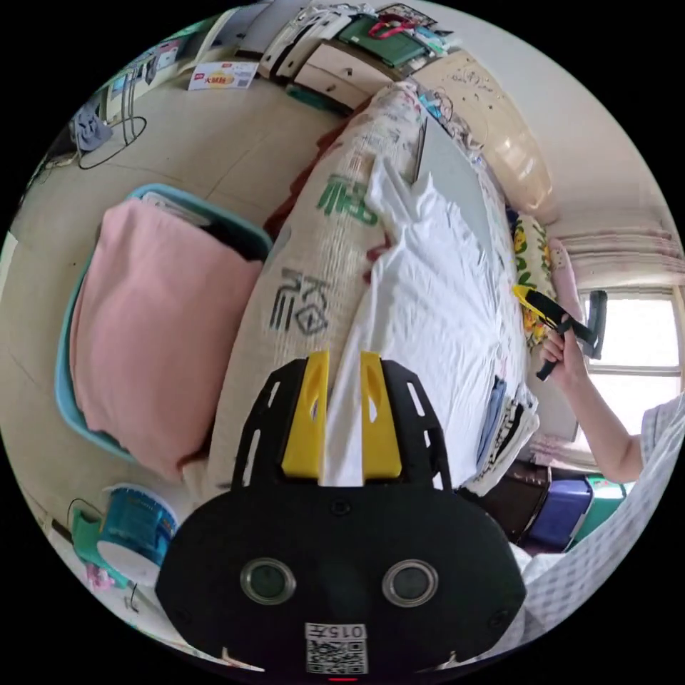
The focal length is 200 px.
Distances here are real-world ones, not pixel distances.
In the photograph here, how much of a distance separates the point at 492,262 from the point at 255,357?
1.013 metres

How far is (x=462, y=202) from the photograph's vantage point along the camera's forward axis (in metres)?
0.578

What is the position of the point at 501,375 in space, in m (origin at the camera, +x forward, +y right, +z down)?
(0.753, 0.722, 0.121)

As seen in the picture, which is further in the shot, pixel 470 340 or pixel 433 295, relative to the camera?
pixel 470 340

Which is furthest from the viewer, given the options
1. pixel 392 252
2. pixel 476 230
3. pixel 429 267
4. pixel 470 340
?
pixel 476 230

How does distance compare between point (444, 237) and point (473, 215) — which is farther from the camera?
point (473, 215)

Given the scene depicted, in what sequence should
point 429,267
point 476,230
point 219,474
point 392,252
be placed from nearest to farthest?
point 219,474
point 392,252
point 429,267
point 476,230

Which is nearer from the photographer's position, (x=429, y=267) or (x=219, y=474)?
(x=219, y=474)

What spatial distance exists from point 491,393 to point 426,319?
1.840 ft

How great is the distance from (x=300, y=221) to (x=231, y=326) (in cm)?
20.7

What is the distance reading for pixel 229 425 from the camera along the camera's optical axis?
227 mm

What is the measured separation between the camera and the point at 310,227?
0.899 feet

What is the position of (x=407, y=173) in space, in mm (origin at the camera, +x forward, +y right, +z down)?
(413, 176, -491)

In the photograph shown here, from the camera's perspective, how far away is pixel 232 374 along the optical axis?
0.242 metres

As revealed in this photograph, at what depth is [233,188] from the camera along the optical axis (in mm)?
641

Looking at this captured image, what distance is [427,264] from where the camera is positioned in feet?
1.250

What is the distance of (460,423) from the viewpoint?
1.506ft

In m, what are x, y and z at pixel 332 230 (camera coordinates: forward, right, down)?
(0.280, -0.020, -0.185)

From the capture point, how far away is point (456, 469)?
470 mm

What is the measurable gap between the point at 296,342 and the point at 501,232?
1637 millimetres

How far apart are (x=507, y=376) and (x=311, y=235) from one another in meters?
1.114

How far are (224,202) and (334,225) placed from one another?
0.756 m

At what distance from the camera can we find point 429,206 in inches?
16.11
